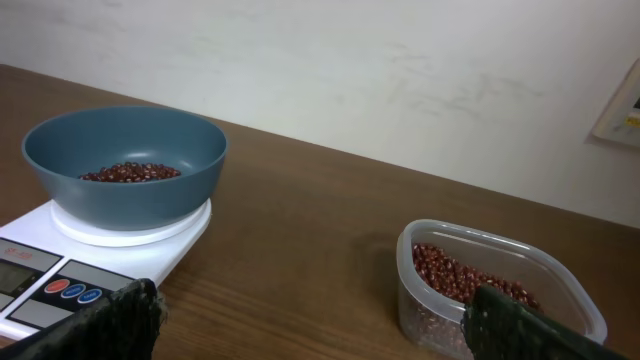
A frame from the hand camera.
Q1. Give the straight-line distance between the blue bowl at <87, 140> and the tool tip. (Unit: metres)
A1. 0.355

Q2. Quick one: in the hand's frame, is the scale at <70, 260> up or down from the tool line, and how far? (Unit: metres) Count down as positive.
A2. 0.105

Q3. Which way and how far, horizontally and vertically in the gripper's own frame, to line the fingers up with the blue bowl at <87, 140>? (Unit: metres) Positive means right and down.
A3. [-0.246, 0.033]

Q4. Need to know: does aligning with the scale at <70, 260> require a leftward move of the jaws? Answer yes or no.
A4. yes

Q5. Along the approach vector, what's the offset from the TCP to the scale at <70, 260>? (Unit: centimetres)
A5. 14.7

